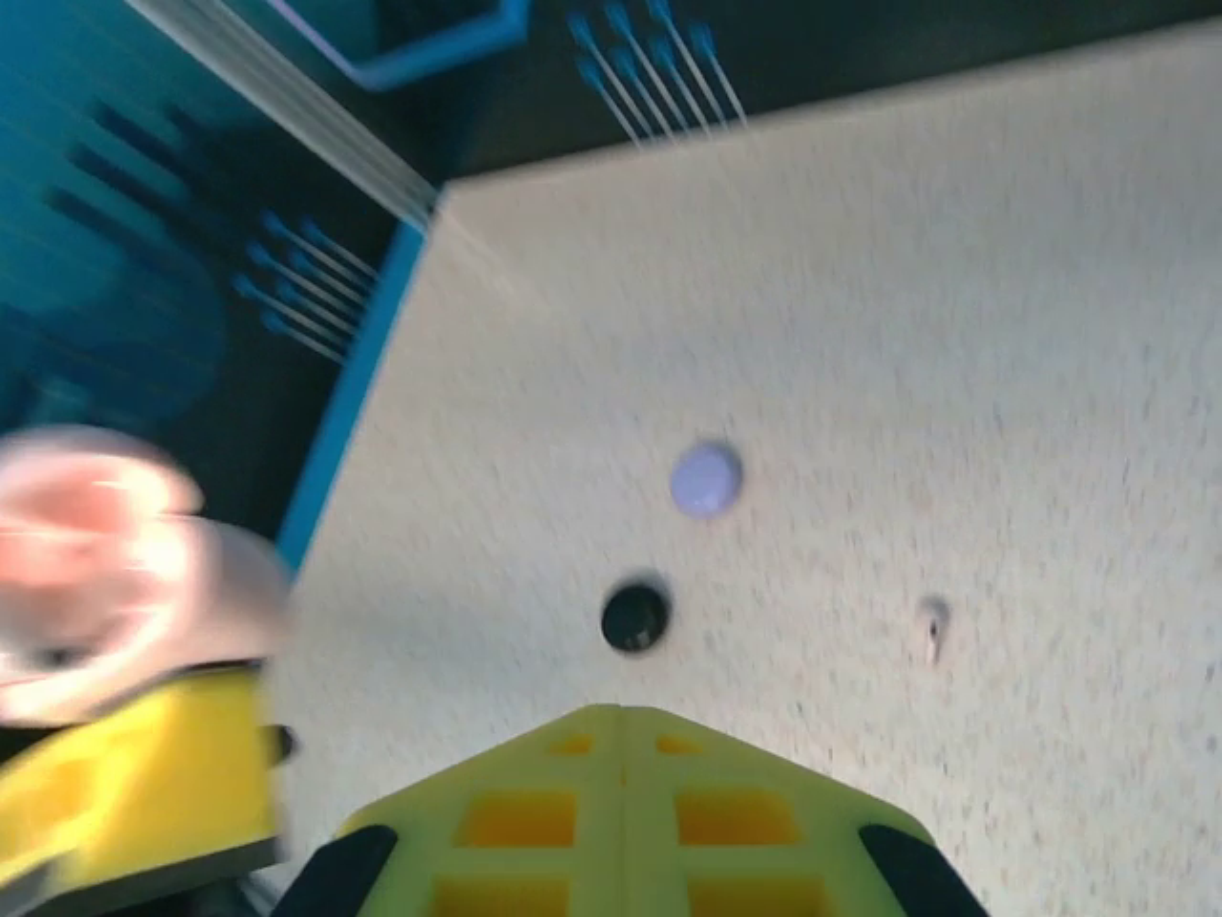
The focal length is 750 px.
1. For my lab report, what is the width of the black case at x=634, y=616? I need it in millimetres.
46 mm.
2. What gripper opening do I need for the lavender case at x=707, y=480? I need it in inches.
1.9 in.
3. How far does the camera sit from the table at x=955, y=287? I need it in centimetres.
47.4 cm.
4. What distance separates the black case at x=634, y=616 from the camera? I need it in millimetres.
494 mm.
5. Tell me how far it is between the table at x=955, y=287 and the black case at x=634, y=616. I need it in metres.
0.295 m.
